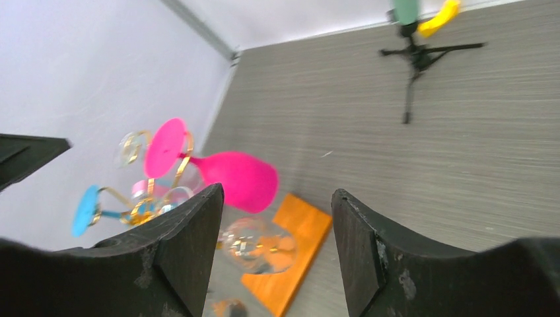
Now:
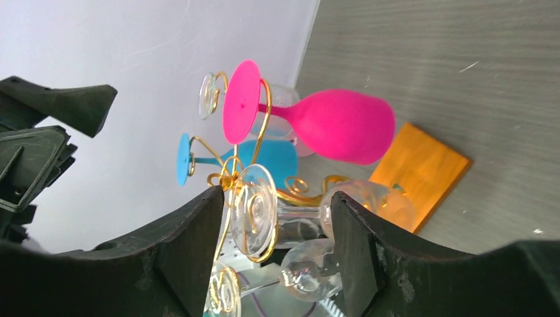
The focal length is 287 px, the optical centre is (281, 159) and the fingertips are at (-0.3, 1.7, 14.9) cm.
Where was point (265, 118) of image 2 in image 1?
[184, 160]
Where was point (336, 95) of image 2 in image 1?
[238, 155]
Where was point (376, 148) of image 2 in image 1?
[265, 197]
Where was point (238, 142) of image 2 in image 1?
[159, 177]
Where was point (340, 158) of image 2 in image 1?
[238, 204]
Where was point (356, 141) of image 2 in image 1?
[251, 191]
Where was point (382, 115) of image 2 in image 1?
[269, 172]
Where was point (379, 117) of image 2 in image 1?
[267, 174]
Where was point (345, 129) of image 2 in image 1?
[243, 179]
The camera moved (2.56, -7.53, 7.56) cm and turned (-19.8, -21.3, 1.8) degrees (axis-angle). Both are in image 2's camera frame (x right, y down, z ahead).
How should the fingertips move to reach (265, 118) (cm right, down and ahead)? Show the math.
Same point in image 1: (184, 160)
Lens distortion: small
With the camera's turn undone = (184, 160) rotated by (19.8, 21.3, -1.8) degrees = (291, 60)
Parallax in y = 60 - 118 = -58 px
Pixels from centre = 60 - 159 = -99 px
Depth = (focal length * move down - pixels from centre * move ahead) / parallax = (287 * (-7.53) - (-99) * 7.56) / (-58) = (-2161.11 - (-748.44)) / (-58) = -1412.67 / (-58) = 24.4 cm
Right of the camera = (x - centre x) * depth / focal length = (265 - 281) * 24.4 / 287 = -1.4 cm
Down from the camera = (y - centre y) * depth / focal length = (118 - 159) * 24.4 / 287 = -3.5 cm
From the fingertips = (right, down, depth) - fingertips = (-1.4, -3.5, 24.4) - (-0.3, 1.7, 14.9) = (-1.1, -5.2, 9.5) cm
Is that point where the fingertips would close? no
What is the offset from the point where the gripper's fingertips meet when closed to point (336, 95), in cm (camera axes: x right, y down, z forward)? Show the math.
Same point in image 1: (238, 155)
Lens distortion: small
With the camera's turn undone = (238, 155) rotated by (19.8, 21.3, -1.8) degrees = (346, 49)
Parallax in y = 49 - 95 = -46 px
Pixels from centre = 49 - 159 = -110 px
Depth = (focal length * move down - pixels from centre * move ahead) / parallax = (287 * (-7.53) - (-110) * 7.56) / (-46) = (-2161.11 - (-831.6)) / (-46) = -1329.51 / (-46) = 28.9 cm
Right of the camera = (x - centre x) * depth / focal length = (336 - 281) * 28.9 / 287 = 5.5 cm
Down from the camera = (y - centre y) * depth / focal length = (95 - 159) * 28.9 / 287 = -6.4 cm
From the fingertips = (right, down, depth) - fingertips = (5.5, -6.4, 28.9) - (-0.3, 1.7, 14.9) = (5.8, -8.1, 14.0) cm
Is that point where the fingertips would close? no
